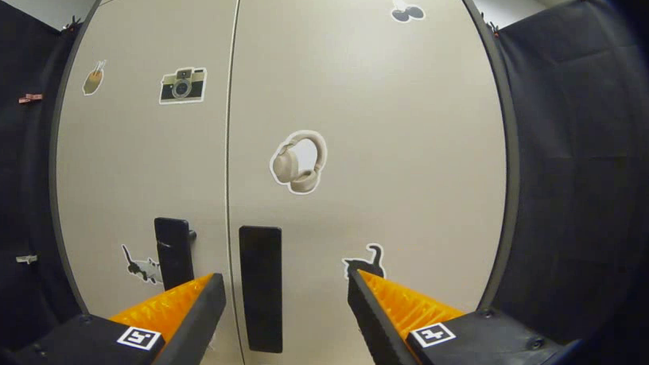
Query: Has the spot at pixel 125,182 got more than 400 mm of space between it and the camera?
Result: no
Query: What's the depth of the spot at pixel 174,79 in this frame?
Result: The spot at pixel 174,79 lies at roughly 178 mm from the camera.
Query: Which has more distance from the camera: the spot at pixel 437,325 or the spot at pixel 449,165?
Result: Of the spot at pixel 449,165 and the spot at pixel 437,325, the more distant from the viewpoint is the spot at pixel 449,165.
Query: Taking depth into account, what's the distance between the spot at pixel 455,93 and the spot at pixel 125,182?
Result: The real-world distance between the spot at pixel 455,93 and the spot at pixel 125,182 is approximately 309 mm.
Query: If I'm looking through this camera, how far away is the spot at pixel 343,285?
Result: From the viewpoint of this photo, the spot at pixel 343,285 is 189 mm away.
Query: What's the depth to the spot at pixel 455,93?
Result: The range from the camera to the spot at pixel 455,93 is 180 mm.
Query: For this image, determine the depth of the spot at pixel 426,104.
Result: Looking through the camera, the spot at pixel 426,104 is about 181 mm away.
